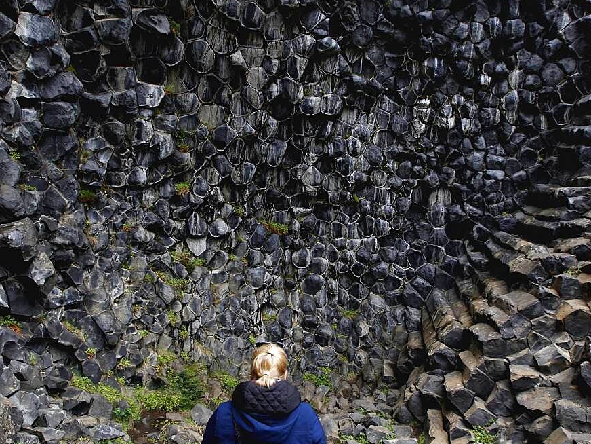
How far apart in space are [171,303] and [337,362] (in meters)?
3.78

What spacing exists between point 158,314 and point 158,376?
42.1 inches

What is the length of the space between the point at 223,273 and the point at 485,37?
732 cm

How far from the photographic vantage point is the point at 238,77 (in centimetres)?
910

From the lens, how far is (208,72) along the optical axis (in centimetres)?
892

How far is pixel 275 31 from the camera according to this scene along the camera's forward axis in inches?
360

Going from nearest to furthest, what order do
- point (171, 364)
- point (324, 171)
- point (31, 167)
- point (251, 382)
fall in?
point (251, 382), point (31, 167), point (171, 364), point (324, 171)

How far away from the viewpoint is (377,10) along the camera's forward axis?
9.69 m

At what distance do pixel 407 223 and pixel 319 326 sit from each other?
118 inches

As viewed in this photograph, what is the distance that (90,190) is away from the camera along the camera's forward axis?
776 centimetres

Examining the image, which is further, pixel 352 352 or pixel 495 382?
pixel 352 352

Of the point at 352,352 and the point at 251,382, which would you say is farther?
the point at 352,352

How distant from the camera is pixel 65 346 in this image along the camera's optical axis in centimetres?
715

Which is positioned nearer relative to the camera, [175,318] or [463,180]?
[175,318]

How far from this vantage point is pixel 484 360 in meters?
7.77

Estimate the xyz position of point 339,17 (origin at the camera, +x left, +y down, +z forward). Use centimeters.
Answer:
(-87, -409, 953)

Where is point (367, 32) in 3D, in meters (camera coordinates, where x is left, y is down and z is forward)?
(-1.47, -3.86, 9.75)

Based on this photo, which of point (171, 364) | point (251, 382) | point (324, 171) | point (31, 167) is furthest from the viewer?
point (324, 171)

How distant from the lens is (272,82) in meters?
9.25

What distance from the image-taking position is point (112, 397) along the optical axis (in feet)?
24.9

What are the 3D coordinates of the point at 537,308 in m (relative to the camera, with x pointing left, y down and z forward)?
(-3.93, 1.41, 7.78)

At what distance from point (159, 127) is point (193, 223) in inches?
73.0

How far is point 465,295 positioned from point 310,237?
133 inches
